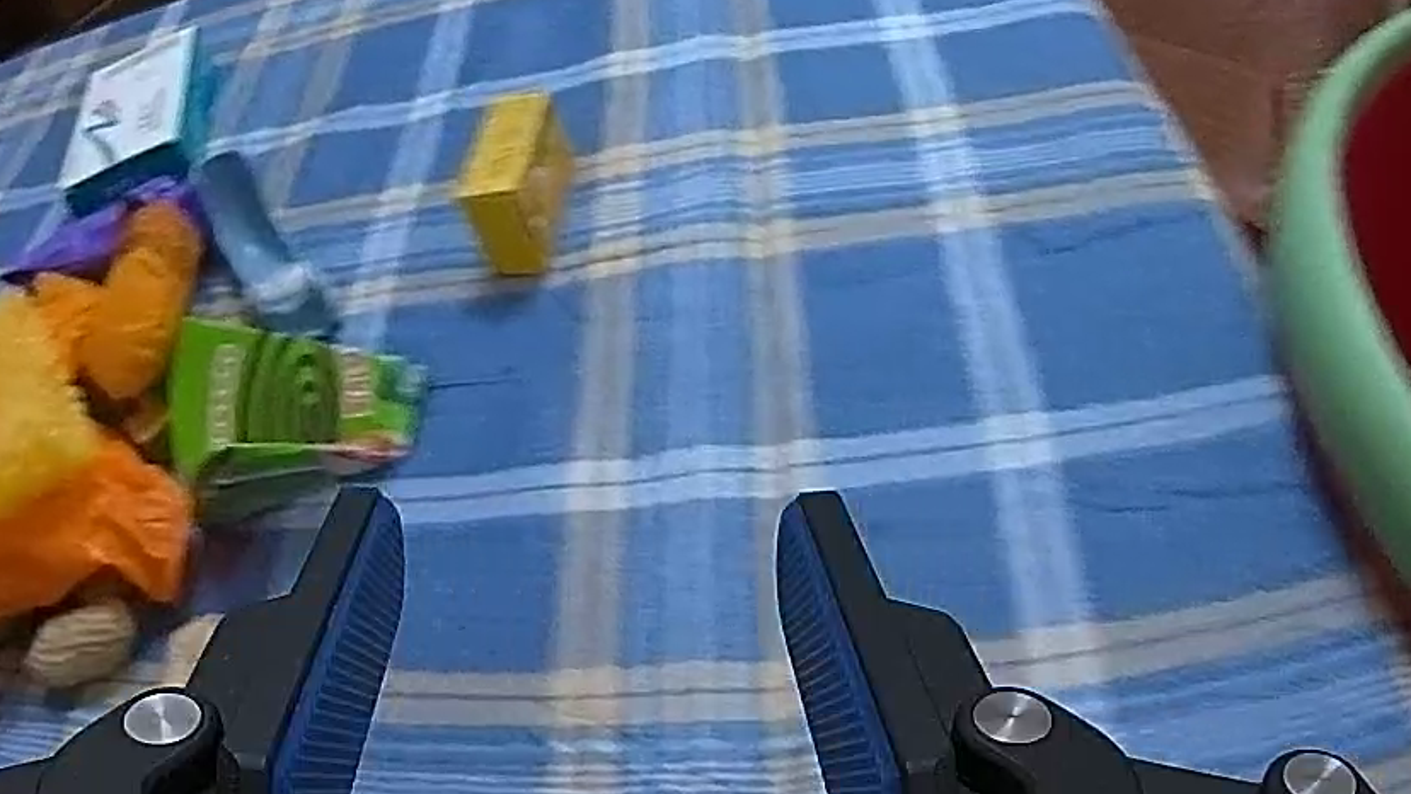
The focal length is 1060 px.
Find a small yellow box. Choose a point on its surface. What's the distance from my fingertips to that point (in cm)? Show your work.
Where the fingertips would meet: pixel (607, 535), depth ~ 12.9 cm
Small yellow box: pixel (513, 181), depth ~ 25.4 cm
Ahead = object depth - fingertip depth = 25.4 - 12.9 = 12.5 cm
Right of the fingertips ~ -2.1 cm
Down from the fingertips ~ -5.2 cm
Total distance = sqrt(ahead**2 + right**2 + down**2) = sqrt(12.5**2 + (-2.1)**2 + (-5.2)**2) = 13.7 cm
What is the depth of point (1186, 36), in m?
0.708
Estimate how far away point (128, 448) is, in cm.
23.2
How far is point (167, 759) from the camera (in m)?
0.069
